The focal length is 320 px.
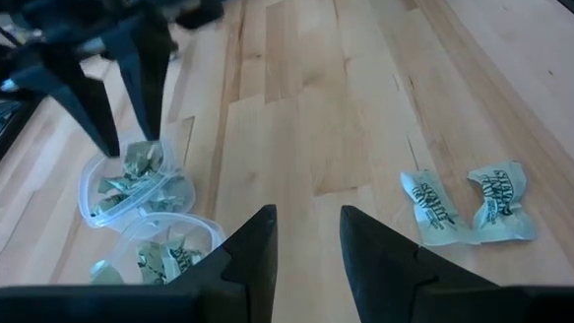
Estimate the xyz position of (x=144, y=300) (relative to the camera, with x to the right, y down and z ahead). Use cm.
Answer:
(-1.6, 1.5, 3.4)

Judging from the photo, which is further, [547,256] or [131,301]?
[547,256]

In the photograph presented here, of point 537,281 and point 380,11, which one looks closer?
point 537,281

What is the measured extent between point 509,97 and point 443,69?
59 millimetres

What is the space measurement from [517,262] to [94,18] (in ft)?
0.97

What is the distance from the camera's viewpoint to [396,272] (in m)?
0.07

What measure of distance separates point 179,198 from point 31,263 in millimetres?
191

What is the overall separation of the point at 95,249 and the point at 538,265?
340mm

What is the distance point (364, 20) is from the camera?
1.178ft

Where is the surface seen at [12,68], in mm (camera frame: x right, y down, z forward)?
(-189, -64, 213)

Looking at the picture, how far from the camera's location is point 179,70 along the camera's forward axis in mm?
446

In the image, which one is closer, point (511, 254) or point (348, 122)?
point (511, 254)

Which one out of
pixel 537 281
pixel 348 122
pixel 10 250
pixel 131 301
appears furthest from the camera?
pixel 10 250

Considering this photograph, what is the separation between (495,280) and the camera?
0.17 m

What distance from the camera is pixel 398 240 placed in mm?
78

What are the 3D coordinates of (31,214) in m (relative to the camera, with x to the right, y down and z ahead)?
(-0.303, 0.063, 0.368)

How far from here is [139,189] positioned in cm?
24.1

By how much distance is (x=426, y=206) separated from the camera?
20.1 cm

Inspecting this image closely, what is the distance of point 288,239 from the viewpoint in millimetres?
233

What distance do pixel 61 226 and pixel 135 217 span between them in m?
0.15

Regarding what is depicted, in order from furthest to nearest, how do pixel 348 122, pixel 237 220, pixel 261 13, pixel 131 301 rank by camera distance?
pixel 261 13 > pixel 348 122 > pixel 237 220 > pixel 131 301

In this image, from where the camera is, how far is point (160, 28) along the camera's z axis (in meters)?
0.22

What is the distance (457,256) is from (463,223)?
0.069ft
